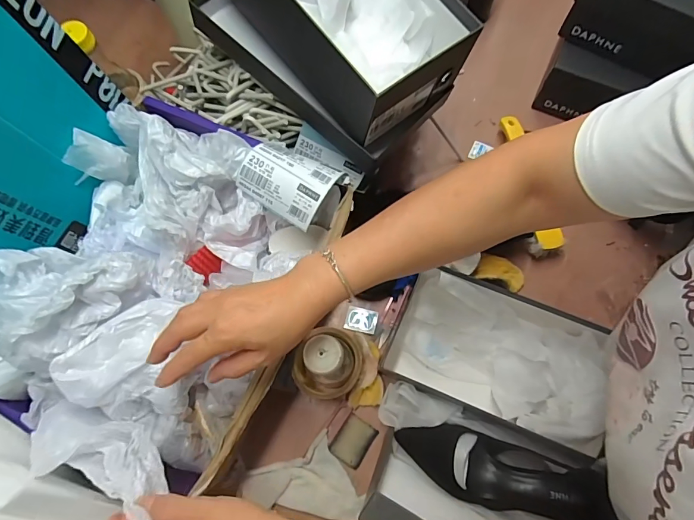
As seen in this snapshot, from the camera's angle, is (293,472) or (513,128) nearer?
(293,472)

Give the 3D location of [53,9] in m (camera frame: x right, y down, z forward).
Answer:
(-0.549, -0.467, 0.800)

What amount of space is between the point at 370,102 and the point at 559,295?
0.408m

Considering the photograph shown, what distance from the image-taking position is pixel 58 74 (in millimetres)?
421

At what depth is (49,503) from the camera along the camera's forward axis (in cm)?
33.2

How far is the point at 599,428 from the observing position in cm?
46.1

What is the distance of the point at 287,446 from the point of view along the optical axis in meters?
0.542

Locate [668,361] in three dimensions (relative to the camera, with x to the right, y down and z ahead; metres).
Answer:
(0.219, 0.070, 0.272)

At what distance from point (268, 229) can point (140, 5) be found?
557 mm

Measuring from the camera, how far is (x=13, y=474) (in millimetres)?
342

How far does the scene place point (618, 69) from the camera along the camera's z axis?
2.007 feet

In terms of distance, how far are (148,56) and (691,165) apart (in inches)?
32.17

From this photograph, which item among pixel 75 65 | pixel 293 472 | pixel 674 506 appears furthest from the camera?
pixel 293 472

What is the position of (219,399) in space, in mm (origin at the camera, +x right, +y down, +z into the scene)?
(-143, 157, 455)

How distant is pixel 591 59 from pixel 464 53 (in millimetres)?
290

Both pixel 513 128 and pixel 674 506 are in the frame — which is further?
pixel 513 128

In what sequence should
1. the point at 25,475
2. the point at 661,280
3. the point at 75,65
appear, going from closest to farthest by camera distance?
the point at 661,280, the point at 25,475, the point at 75,65

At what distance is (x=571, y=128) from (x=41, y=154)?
19.34 inches

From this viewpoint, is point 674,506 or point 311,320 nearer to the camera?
point 674,506

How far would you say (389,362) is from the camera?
574 mm

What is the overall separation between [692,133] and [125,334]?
47.6cm

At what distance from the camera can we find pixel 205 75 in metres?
0.582

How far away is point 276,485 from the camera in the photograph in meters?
0.520
